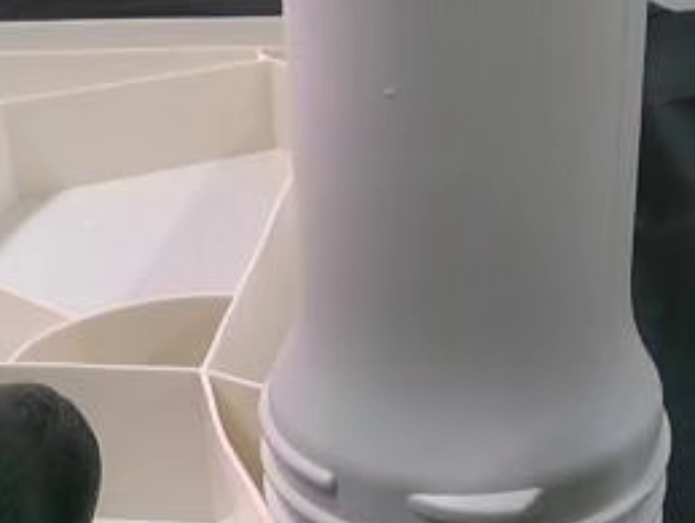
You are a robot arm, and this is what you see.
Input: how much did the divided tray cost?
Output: can't tell from a photo
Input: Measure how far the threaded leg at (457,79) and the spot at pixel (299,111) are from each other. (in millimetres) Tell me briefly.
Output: Estimated: 18 mm.
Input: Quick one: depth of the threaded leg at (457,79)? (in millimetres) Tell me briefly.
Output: Around 93 mm.
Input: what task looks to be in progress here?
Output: possibly handling a part near a tray, not certain
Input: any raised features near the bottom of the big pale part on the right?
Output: yes, raised thread-like ridges
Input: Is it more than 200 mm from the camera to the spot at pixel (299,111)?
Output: No
